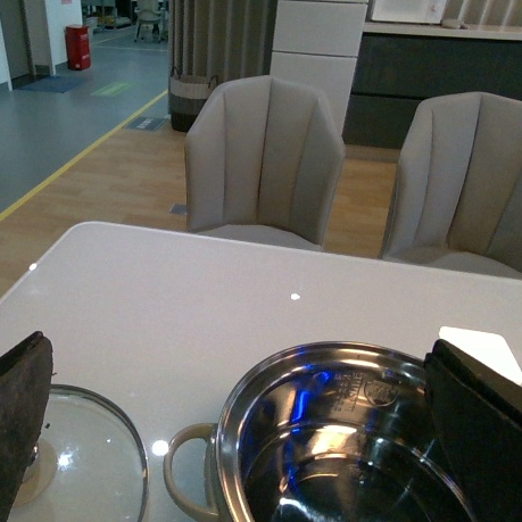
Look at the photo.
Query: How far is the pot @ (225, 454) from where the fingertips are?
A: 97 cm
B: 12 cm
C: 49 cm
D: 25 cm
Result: D
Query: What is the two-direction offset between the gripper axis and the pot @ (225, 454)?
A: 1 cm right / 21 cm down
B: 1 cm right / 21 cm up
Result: A
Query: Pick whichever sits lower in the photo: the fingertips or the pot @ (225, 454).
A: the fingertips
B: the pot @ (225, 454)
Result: B
